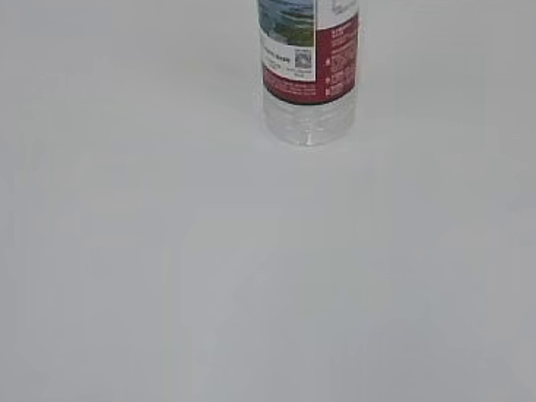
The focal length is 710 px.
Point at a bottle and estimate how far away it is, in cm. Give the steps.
Pixel: (307, 3)
Edge pixels: (262, 56), (357, 56)
Size in pixels = 357 − 262 = 95 px
True size ≈ 6.0 cm
Distance from the camera = focal length × true size / size in pixels = 710 × 6.0 / 95 = 44.8 cm
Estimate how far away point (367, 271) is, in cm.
41.9
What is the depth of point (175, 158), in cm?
48.1
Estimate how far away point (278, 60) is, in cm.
44.9
